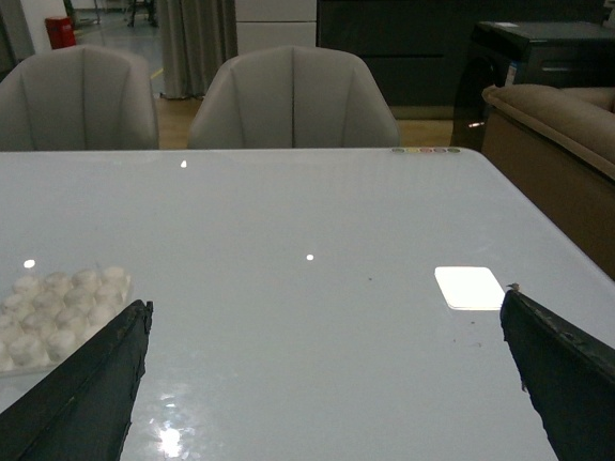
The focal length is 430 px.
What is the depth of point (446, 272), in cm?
53.3
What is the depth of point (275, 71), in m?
0.966
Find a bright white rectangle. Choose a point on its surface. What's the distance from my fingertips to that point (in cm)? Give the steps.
Where the fingertips would meet: pixel (306, 305), depth ≈ 10.0 cm
Bright white rectangle: pixel (469, 287), depth ≈ 50.8 cm
Forward = object depth − fingertip depth = 50.8 − 10.0 = 40.8 cm
Right of the fingertips ≈ 22.7 cm
Down from the fingertips ≈ 7.1 cm
Total distance = √(forward² + right² + down²) = √(40.8² + 22.7² + 7.1²) = 47.2 cm
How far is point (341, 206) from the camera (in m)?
0.685
